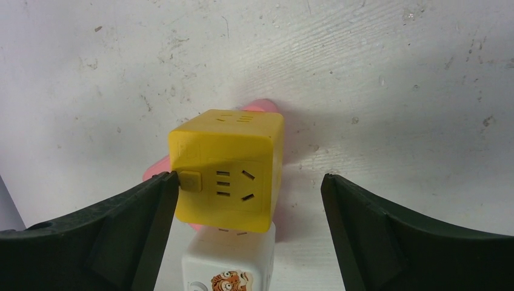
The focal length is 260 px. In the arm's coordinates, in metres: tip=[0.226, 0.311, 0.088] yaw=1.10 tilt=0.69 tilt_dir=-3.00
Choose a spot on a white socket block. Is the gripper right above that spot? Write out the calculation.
White socket block: at (227, 257)
Where the gripper would land: (249, 177)
Offset right in the image ≈ -0.014 m
Offset up in the image ≈ -0.058 m
Image right, in the arm's axes = (cos(yaw), sin(yaw)) = (cos(1.10), sin(1.10)) = (0.454, 0.891)
Image up, in the arm's axes = (-sin(yaw), cos(yaw)) = (-0.891, 0.454)
Move = offset right × image right + offset up × image up = -0.014 × (0.454, 0.891) + (-0.058) × (-0.891, 0.454) = (0.045, -0.039) m
Goal = tip + move = (0.226, 0.311) + (0.045, -0.039) = (0.271, 0.272) m
Length of the move = √(0.045² + (-0.039)²) = 0.060 m
Lined up (within 0.02 m)? 0.060 ≥ 0.02, so no
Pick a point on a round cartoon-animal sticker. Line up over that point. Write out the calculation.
Round cartoon-animal sticker: at (241, 278)
Where the gripper would land: (249, 177)
Offset right in the image ≈ -0.003 m
Offset up in the image ≈ -0.069 m
Image right, in the arm's axes = (cos(yaw), sin(yaw)) = (cos(1.10), sin(1.10)) = (0.454, 0.891)
Image up, in the arm's axes = (-sin(yaw), cos(yaw)) = (-0.891, 0.454)
Move = offset right × image right + offset up × image up = -0.003 × (0.454, 0.891) + (-0.069) × (-0.891, 0.454) = (0.060, -0.034) m
Goal = tip + move = (0.226, 0.311) + (0.060, -0.034) = (0.286, 0.277) m
Length of the move = √(0.060² + (-0.034)²) = 0.069 m
Lined up before moving (within 0.02 m)? 0.069 ≥ 0.02, so no
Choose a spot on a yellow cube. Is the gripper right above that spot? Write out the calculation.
Yellow cube: at (227, 143)
Where the gripper would land: (249, 177)
Offset right in the image ≈ -0.008 m
Offset up in the image ≈ 0.022 m
Image right, in the arm's axes = (cos(yaw), sin(yaw)) = (cos(1.10), sin(1.10)) = (0.454, 0.891)
Image up, in the arm's axes = (-sin(yaw), cos(yaw)) = (-0.891, 0.454)
Move = offset right × image right + offset up × image up = -0.008 × (0.454, 0.891) + 0.022 × (-0.891, 0.454) = (-0.023, 0.003) m
Goal = tip + move = (0.226, 0.311) + (-0.023, 0.003) = (0.203, 0.314) m
Length of the move = √((-0.023)² + 0.003²) = 0.023 m
Lined up (within 0.02 m)? 0.023 ≥ 0.02, so no
